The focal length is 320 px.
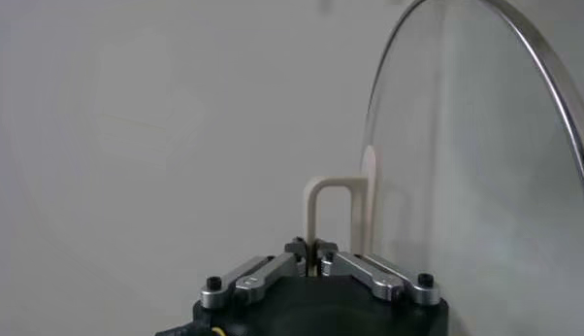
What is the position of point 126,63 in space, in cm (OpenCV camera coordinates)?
(-29.5, -18.6, 56.8)

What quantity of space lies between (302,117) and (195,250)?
32.2 cm

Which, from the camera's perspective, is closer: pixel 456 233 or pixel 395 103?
pixel 456 233

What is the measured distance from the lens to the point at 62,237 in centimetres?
64.2

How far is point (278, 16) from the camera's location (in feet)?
1.727

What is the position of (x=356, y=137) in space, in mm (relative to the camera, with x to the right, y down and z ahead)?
(109, -51, 540)

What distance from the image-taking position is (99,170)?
60.7 centimetres

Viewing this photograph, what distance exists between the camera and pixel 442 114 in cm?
47.9

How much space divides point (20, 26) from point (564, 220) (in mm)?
837

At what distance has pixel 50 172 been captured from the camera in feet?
2.038

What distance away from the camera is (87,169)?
0.610 metres

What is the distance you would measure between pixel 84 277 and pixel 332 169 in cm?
55.2

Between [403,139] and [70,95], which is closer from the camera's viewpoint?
[403,139]

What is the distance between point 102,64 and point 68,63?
2.67 inches

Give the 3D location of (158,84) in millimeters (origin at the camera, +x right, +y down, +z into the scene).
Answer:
(-237, -149, 566)

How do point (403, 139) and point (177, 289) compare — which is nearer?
point (403, 139)

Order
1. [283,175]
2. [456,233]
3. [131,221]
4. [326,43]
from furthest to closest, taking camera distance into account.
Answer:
[131,221] > [283,175] > [326,43] > [456,233]

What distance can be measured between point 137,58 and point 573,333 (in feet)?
2.176

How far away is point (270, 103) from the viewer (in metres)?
0.549

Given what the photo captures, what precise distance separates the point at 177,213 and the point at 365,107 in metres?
0.394

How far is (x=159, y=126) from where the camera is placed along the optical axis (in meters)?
0.578

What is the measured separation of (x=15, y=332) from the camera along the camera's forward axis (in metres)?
0.693

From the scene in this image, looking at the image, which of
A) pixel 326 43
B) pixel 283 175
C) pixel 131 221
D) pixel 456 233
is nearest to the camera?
pixel 456 233
